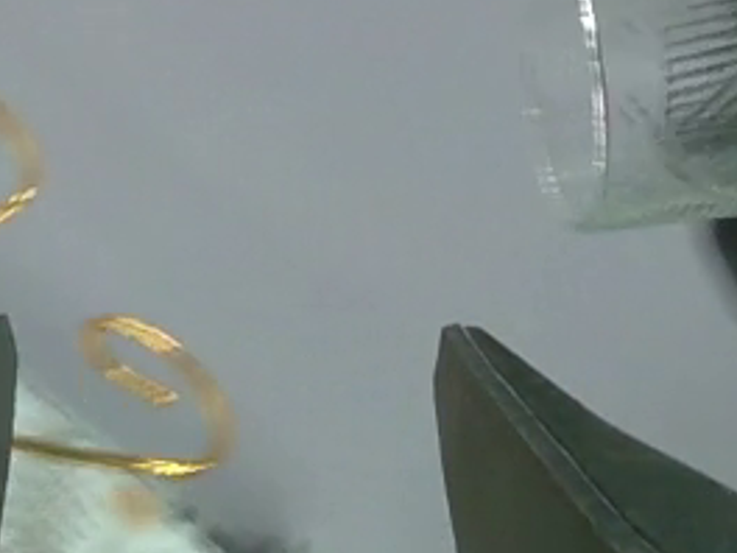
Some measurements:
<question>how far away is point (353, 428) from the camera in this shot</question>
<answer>The depth is 0.947 m.</answer>
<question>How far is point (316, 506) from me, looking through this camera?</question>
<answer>That's 0.973 m.</answer>
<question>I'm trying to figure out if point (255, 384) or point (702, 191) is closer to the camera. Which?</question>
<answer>Looks like point (702, 191).</answer>
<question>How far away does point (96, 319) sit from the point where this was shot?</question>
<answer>Looks like 0.928 m.</answer>
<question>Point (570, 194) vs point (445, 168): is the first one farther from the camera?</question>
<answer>No</answer>
